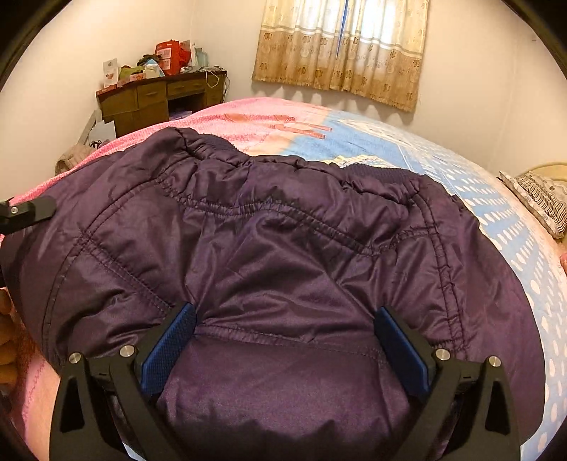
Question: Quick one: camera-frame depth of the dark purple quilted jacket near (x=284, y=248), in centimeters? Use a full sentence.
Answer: The range from the camera to the dark purple quilted jacket near (x=284, y=248) is 11.7 centimeters.

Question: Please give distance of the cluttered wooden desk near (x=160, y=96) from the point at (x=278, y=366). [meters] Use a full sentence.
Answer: As the crow flies, the cluttered wooden desk near (x=160, y=96) to the point at (x=278, y=366) is 1.671 meters.

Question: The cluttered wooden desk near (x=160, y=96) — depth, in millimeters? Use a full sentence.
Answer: The cluttered wooden desk near (x=160, y=96) is at a depth of 1052 millimeters.

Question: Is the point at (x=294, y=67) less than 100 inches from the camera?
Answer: yep

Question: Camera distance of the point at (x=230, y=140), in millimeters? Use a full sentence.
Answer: The point at (x=230, y=140) sits 356 millimeters from the camera.

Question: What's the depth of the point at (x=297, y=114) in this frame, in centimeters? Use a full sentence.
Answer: The point at (x=297, y=114) appears at a camera distance of 65.8 centimeters.

